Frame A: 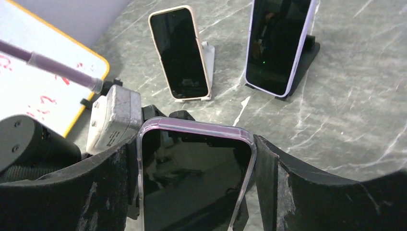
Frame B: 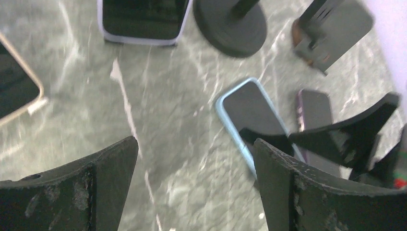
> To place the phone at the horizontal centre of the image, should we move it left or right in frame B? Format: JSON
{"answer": "right"}
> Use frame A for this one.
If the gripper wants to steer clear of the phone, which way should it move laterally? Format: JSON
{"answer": "left"}
